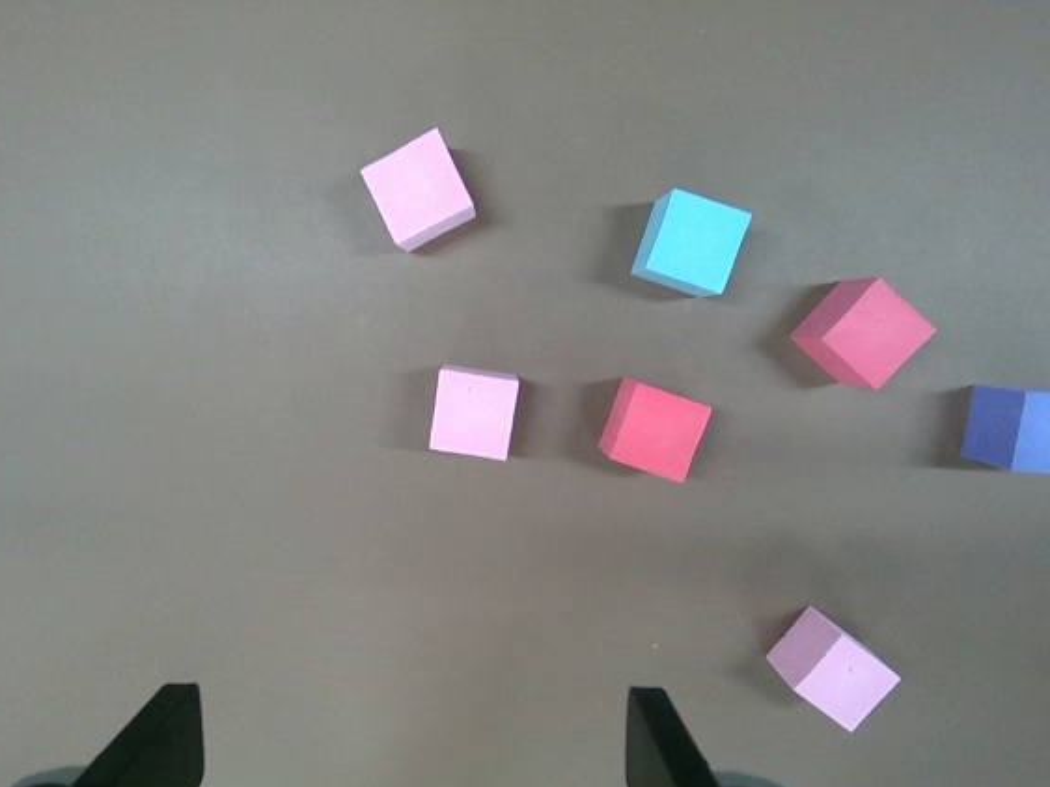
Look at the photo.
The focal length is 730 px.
<question>In a left-right mirrored copy of the photo, which side of the red block at [653, 429] is the pinkish cube at [860, 331] on, left or right?
(A) right (B) left</question>
<answer>B</answer>
<question>Tap the red block at [653, 429] on its right side, camera view. Does the red block at [653, 429] end up closer or farther, relative to the pinkish cube at [860, 331]?
(A) closer (B) farther</question>
<answer>B</answer>
<question>If the gripper ignored the item closer to the image's bottom edge, which of the gripped pink cube at [819, 661] or the red block at [653, 429] would it pick?
(A) the gripped pink cube (B) the red block</question>
<answer>B</answer>
